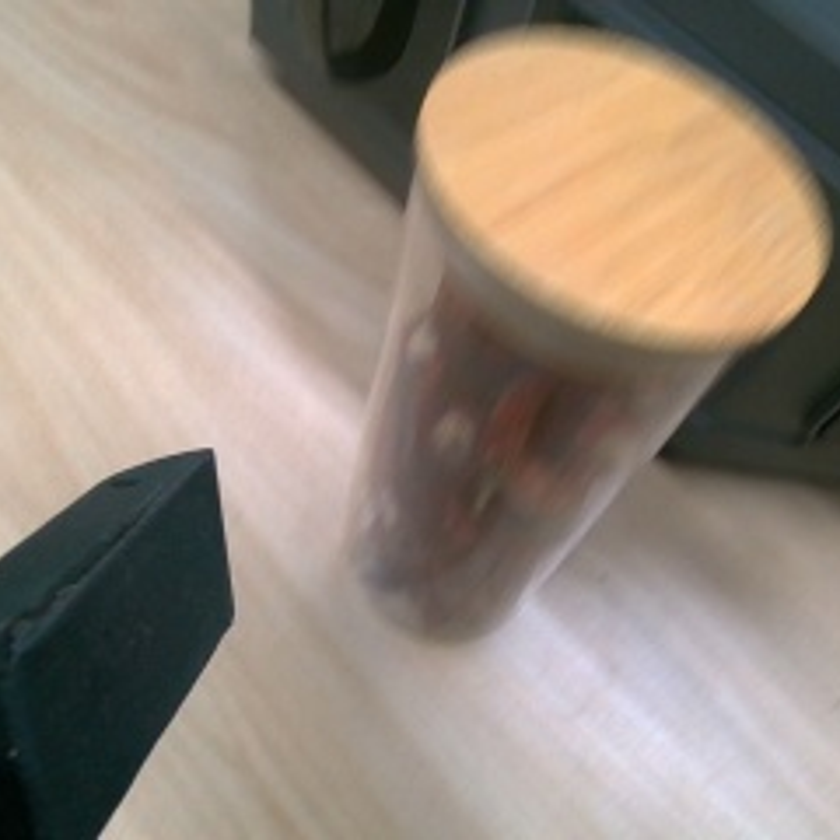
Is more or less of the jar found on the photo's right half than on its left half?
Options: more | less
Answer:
more
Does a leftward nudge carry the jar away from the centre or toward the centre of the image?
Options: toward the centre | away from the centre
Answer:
toward the centre
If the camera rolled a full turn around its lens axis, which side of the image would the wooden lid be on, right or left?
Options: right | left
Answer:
right
